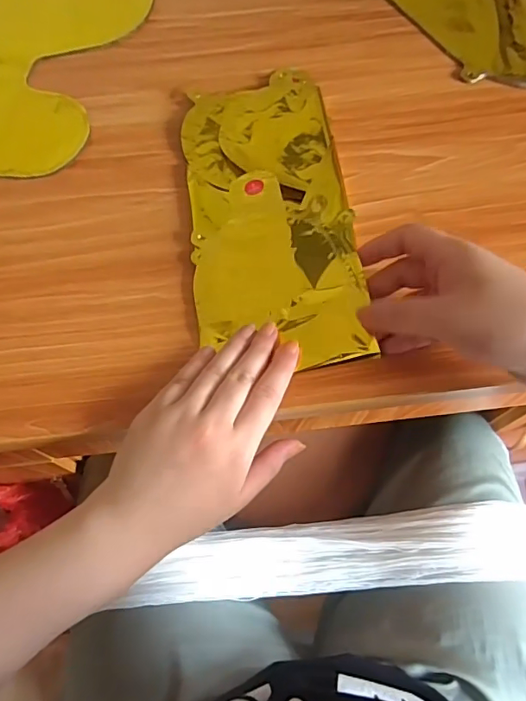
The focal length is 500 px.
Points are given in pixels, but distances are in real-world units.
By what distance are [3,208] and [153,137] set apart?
0.135 meters

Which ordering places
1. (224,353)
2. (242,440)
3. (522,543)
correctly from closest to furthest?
(242,440) < (224,353) < (522,543)

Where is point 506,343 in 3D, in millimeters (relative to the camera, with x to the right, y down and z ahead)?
(129, -3, 267)

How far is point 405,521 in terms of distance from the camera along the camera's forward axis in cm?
52.5

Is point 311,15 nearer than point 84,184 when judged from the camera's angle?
No

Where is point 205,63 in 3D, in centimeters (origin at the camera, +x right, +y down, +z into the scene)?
(-5.4, -26.4, 47.0)

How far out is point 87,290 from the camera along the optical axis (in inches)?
14.85

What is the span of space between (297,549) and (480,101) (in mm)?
450

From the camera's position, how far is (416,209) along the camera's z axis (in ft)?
1.315

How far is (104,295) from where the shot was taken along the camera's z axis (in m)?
0.376

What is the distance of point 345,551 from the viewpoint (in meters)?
0.506

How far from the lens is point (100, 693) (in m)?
0.442

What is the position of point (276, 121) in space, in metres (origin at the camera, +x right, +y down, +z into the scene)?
(0.011, -0.193, 0.430)

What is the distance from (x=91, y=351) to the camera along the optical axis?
0.358m

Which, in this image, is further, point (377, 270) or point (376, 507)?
point (376, 507)

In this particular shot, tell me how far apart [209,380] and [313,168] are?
198mm

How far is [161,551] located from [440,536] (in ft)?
1.023

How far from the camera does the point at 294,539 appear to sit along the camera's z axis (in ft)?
1.687

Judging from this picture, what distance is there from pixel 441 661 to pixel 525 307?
353 millimetres

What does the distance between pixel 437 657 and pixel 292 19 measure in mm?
609

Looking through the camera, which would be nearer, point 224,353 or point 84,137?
point 224,353

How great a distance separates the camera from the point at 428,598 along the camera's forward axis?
1.567 ft

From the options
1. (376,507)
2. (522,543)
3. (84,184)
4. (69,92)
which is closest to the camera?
(84,184)
